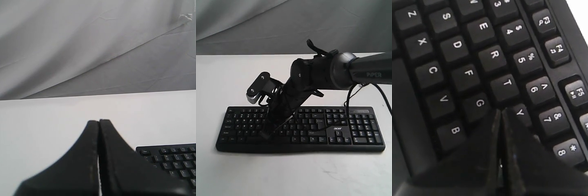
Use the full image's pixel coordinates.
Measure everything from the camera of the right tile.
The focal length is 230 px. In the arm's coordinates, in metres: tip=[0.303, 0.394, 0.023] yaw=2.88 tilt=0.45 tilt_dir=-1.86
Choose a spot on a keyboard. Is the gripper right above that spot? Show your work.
Keyboard: pixel (456, 48)
Where the gripper would land: (500, 135)
Error right in the image ≈ -0.026 m
Error up in the image ≈ 0.048 m
Image right, in the arm's axes = (cos(yaw), sin(yaw)) = (cos(2.88), sin(2.88)) = (-0.966, 0.259)
Image up, in the arm's axes = (-sin(yaw), cos(yaw)) = (-0.259, -0.966)
Move = error right × image right + error up × image up = -0.026 × (-0.966, 0.259) + 0.048 × (-0.259, -0.966) = (0.013, -0.053) m
New position = tip + move = (0.303, 0.394) + (0.013, -0.053) = (0.316, 0.341) m
Distance to move = √(0.013² + (-0.053)²) = 0.055 m
Lined up (within 0.02 m)? 0.055 ≥ 0.02, so no
